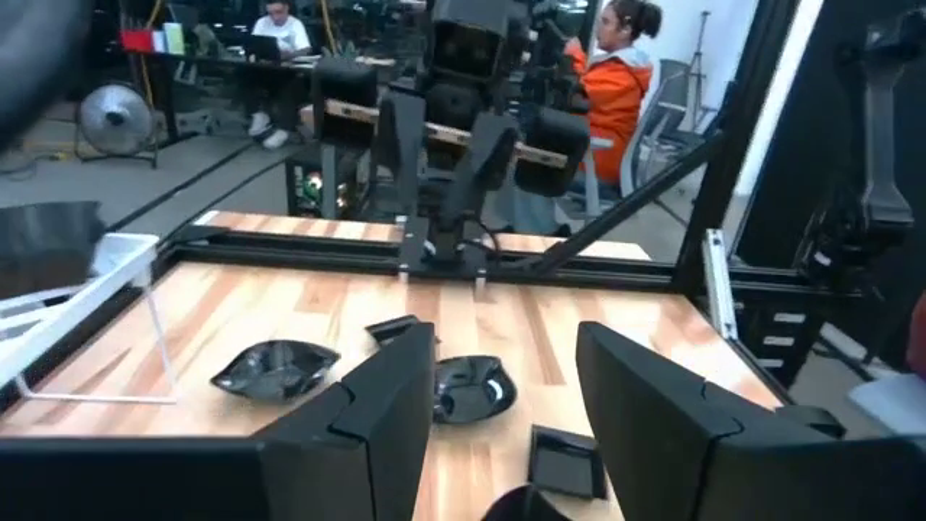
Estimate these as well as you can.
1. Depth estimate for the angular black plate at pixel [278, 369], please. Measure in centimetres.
43.0 centimetres
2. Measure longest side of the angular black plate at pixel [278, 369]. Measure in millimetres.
91 millimetres
